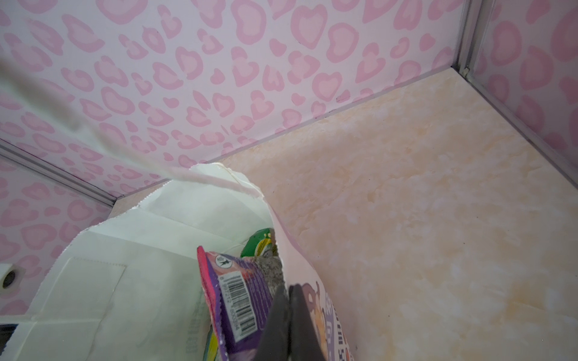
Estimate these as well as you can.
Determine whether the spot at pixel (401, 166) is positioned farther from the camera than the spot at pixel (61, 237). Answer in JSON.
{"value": false}
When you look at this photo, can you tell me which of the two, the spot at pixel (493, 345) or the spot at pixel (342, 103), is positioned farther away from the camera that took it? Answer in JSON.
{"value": "spot at pixel (342, 103)"}
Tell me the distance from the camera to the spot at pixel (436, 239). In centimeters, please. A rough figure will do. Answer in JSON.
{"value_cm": 30}
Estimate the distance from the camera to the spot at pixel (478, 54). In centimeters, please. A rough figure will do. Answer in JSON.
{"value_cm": 43}
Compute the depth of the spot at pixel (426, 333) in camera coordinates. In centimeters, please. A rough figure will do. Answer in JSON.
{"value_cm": 25}
